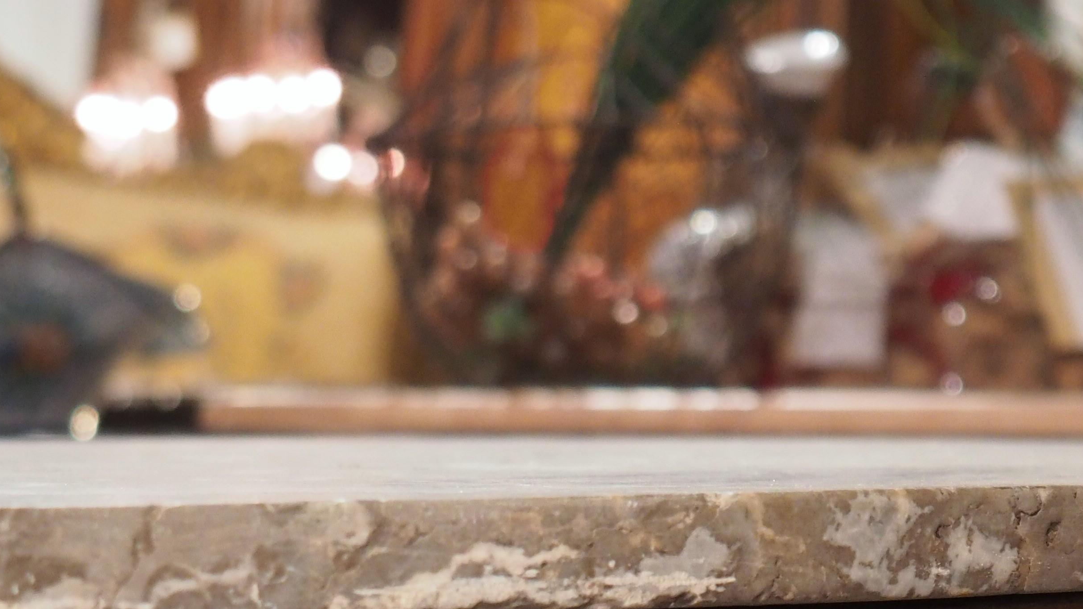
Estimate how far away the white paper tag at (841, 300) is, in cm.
347.2
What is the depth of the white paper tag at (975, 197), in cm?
315.5
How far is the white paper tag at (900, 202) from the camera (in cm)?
360.6
